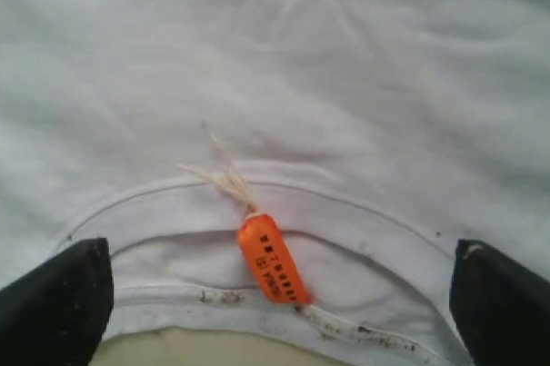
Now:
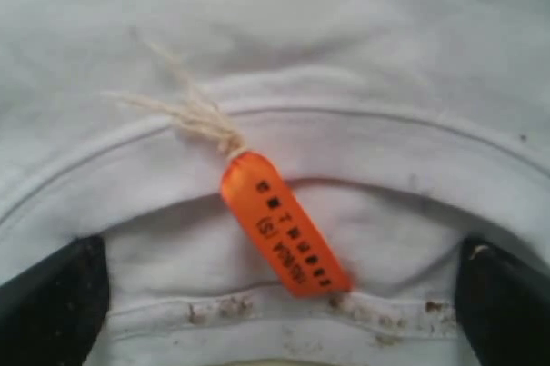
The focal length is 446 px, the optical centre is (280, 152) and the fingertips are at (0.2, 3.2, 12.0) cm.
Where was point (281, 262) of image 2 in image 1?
[267, 283]
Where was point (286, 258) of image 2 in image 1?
[270, 281]
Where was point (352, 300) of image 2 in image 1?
[309, 309]
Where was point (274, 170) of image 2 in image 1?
[274, 224]
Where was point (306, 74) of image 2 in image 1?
[307, 169]
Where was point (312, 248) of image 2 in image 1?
[288, 277]
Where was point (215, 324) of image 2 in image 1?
[217, 305]
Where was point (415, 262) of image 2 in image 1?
[356, 296]
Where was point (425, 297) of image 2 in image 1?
[359, 323]
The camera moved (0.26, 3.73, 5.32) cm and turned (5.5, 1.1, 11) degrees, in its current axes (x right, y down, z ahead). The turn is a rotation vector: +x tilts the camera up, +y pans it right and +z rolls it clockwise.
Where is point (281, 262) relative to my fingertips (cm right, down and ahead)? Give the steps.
In image 1: (267, 283)
Lens distortion: small
With the camera's turn undone = (267, 283) rotated by (-5.5, -1.1, -11) degrees = (288, 332)
Shift in y = 332 - 262 = 70 px
Pixels from centre = 332 - 152 = 180 px
Depth = (focal length × move down - pixels from centre × move ahead) / shift = (446 × 3.73 - 180 × 5.32) / 70 = (1663.58 - 957.6) / 70 = 705.98 / 70 = 10.1 cm
Right of the camera = (x - centre x) × depth / focal length = (281 - 280) × 10.1 / 446 = 0.0 cm
Down from the camera = (y - centre y) × depth / focal length = (262 - 152) × 10.1 / 446 = 2.5 cm
From the fingertips = (right, down, depth) - fingertips = (0.0, 2.5, 10.1) - (0.2, 3.2, 12.0) = (-0.2, -0.7, -1.9) cm
Between the fingers? maybe
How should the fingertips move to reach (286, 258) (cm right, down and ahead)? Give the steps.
In image 1: (270, 281)
Lens distortion: small
With the camera's turn undone = (270, 281) rotated by (-5.5, -1.1, -11) degrees = (291, 329)
Shift in y = 329 - 258 = 71 px
Pixels from centre = 329 - 152 = 177 px
Depth = (focal length × move down - pixels from centre × move ahead) / shift = (446 × 3.73 - 177 × 5.32) / 71 = (1663.58 - 941.64) / 71 = 721.94 / 71 = 10.2 cm
Right of the camera = (x - centre x) × depth / focal length = (286 - 280) × 10.2 / 446 = 0.1 cm
Down from the camera = (y - centre y) × depth / focal length = (258 - 152) × 10.2 / 446 = 2.4 cm
From the fingertips = (right, down, depth) - fingertips = (0.1, 2.4, 10.2) - (0.2, 3.2, 12.0) = (-0.1, -0.8, -1.8) cm
Between the fingers? maybe
